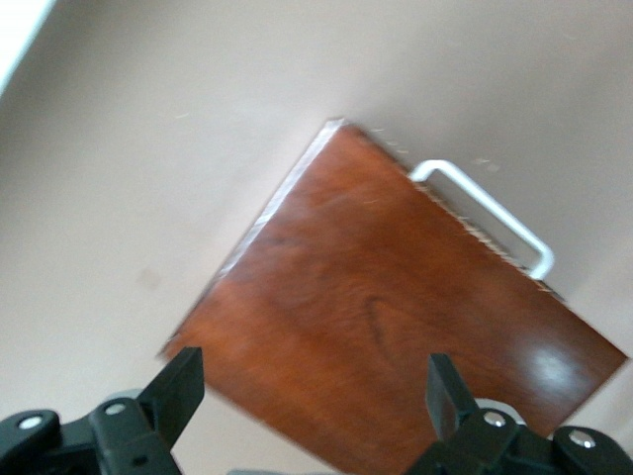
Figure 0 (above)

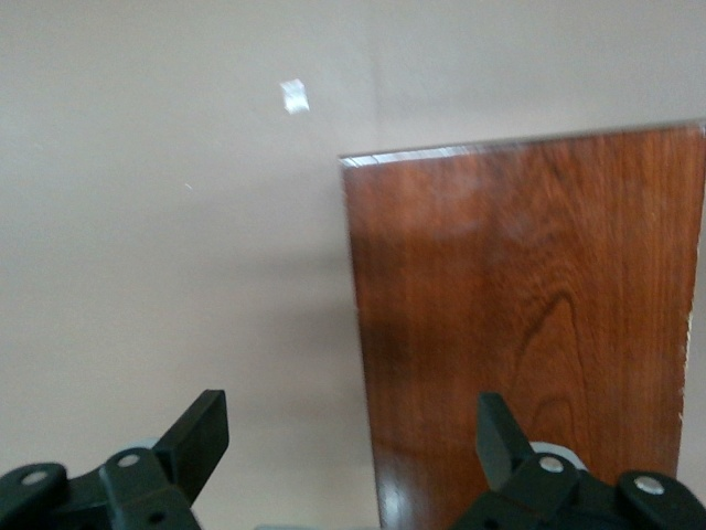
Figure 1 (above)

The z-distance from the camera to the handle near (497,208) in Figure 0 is 51.6cm.
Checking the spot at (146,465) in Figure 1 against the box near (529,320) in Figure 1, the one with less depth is the spot at (146,465) in Figure 1.
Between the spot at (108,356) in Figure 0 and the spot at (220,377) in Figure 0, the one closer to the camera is the spot at (220,377) in Figure 0.
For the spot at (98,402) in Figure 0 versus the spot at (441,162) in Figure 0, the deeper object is the spot at (98,402) in Figure 0.
